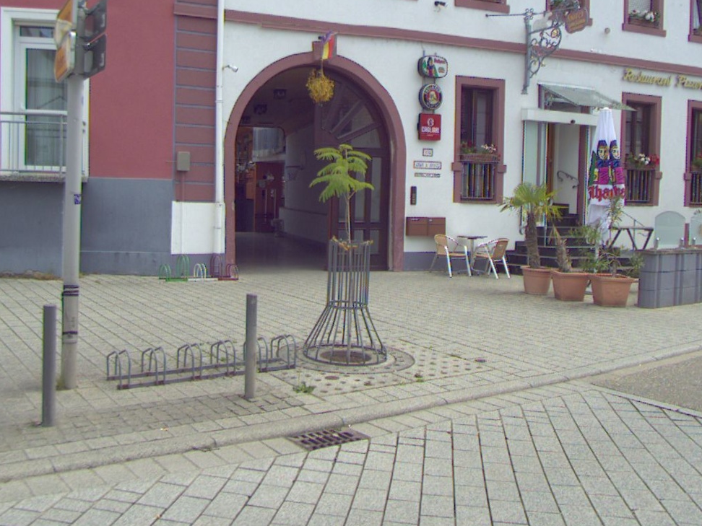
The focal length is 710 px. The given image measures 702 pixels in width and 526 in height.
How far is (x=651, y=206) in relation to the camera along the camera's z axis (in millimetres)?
17477

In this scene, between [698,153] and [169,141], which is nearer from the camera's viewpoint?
[169,141]

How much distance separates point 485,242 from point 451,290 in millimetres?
4252

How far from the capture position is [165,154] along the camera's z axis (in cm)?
1168

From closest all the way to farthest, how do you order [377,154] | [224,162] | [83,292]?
[83,292] < [224,162] < [377,154]

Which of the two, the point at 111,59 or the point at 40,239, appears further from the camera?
the point at 111,59

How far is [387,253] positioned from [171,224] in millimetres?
4446

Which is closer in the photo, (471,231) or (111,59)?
(111,59)

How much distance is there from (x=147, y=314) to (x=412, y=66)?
7962 millimetres

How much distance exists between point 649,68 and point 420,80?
6509 mm

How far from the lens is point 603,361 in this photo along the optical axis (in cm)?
712

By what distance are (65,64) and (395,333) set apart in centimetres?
453

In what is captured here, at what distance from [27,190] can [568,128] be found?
1173cm

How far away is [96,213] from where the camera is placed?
11.5 m

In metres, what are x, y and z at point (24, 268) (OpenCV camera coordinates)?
(-4.96, 0.08, 10.44)

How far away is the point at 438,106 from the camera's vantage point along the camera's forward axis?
14.3 metres

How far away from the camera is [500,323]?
8.71m

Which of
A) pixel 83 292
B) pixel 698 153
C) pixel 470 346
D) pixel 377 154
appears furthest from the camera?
pixel 698 153

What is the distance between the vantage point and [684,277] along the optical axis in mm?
11581

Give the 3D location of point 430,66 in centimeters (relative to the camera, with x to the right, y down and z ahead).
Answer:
(155, -369, 1388)

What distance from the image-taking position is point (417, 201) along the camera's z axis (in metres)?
14.2

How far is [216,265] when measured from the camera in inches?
478

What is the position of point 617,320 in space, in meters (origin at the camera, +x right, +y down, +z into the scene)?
(3.32, 0.67, 9.33)
